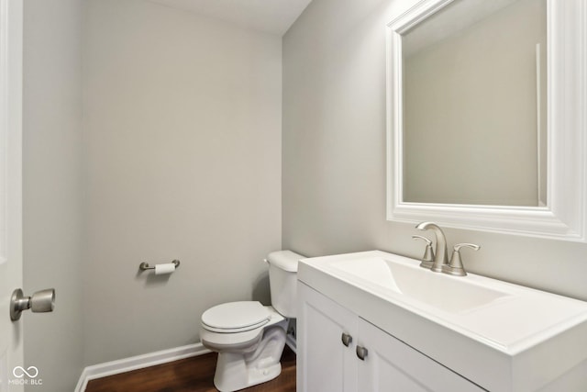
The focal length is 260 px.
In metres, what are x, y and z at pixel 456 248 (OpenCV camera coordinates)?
(0.54, 0.17, 0.87)

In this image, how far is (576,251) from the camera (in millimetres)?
663

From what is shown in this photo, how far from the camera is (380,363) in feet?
2.27

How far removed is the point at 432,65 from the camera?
1.06m

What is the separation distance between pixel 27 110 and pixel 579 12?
66.1 inches

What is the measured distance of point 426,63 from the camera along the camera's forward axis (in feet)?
3.54

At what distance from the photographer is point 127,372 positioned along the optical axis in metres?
1.74

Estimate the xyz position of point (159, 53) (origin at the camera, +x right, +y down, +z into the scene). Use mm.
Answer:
(-946, -1000, 1847)

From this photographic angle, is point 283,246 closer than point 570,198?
No

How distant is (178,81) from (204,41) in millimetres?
379

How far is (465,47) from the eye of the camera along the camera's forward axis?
36.8 inches

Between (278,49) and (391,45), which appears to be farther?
(278,49)

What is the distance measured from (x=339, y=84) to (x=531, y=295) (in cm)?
128

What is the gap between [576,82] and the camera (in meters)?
0.66

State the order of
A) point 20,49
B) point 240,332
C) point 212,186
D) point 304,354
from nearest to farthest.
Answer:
1. point 20,49
2. point 304,354
3. point 240,332
4. point 212,186

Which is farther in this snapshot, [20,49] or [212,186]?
[212,186]

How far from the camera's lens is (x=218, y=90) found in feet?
6.63

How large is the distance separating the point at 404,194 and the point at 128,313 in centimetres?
189

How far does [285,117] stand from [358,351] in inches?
72.0

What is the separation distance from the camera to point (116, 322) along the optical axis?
5.71 feet

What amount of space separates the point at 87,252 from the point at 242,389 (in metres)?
1.29

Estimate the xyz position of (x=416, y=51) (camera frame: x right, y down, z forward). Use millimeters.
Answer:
(519, -606, 1104)

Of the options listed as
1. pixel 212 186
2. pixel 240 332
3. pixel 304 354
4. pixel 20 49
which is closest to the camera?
pixel 20 49
